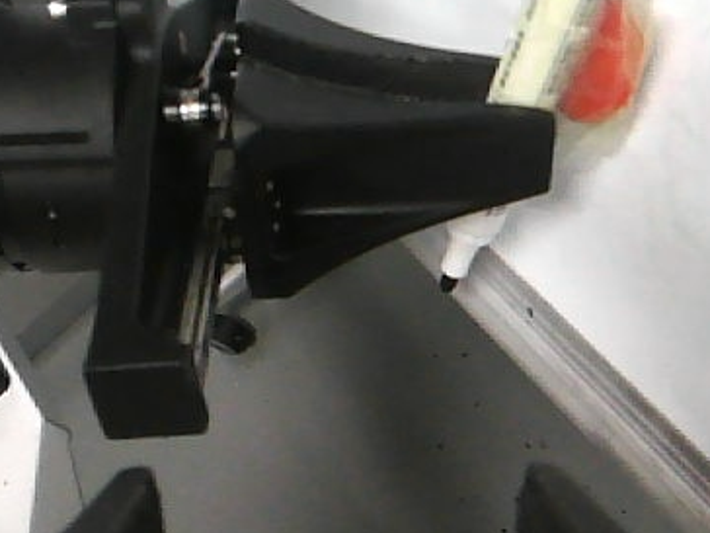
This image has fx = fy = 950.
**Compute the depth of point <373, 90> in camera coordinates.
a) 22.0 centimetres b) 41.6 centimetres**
a

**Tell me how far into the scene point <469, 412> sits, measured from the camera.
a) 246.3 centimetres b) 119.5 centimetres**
b

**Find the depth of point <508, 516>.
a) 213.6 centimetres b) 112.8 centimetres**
b

